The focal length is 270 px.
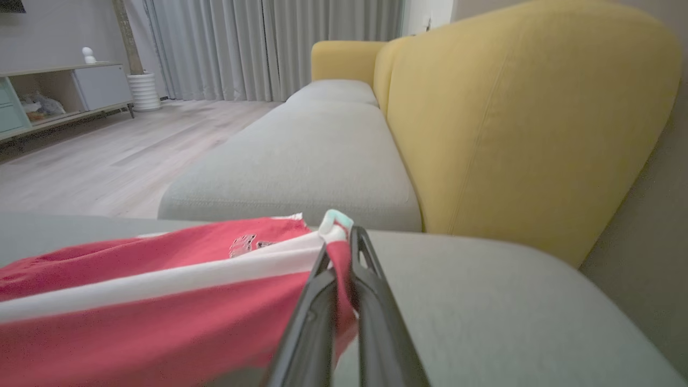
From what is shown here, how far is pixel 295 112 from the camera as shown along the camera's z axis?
43.26 inches

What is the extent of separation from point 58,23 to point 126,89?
2.221 feet

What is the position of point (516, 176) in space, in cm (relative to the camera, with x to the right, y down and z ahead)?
(26.9, -6.1, 41.1)

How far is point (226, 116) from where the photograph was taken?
8.865ft

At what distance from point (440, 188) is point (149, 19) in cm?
424.3

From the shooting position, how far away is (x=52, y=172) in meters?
1.48

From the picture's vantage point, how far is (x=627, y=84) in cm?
33.5

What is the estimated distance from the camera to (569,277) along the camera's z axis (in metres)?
0.33

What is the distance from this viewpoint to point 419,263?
0.32 m

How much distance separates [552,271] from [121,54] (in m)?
4.00

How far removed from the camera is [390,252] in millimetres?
338

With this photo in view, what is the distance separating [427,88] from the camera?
619 mm

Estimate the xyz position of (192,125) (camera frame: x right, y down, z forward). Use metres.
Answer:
(-1.365, -0.808, 2.367)

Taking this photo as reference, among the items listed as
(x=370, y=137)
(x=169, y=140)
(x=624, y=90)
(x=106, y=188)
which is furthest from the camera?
(x=169, y=140)

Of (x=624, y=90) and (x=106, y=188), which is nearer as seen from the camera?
(x=624, y=90)

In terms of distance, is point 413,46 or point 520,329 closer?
point 520,329

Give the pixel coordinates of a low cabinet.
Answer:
(65, 91)

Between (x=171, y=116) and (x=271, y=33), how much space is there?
1525mm
